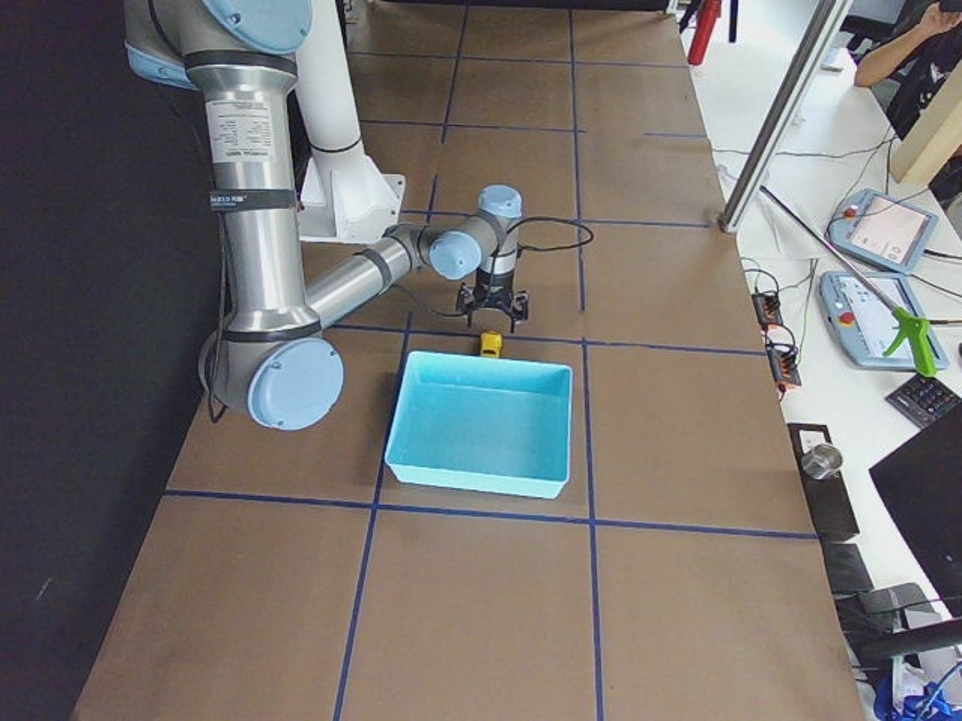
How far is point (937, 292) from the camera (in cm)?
146.1
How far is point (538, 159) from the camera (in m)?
1.619
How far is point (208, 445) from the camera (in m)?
1.092
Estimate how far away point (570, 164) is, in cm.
160.3
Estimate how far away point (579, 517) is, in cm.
101.0
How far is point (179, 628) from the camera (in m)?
0.911
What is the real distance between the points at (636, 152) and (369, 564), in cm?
133.8
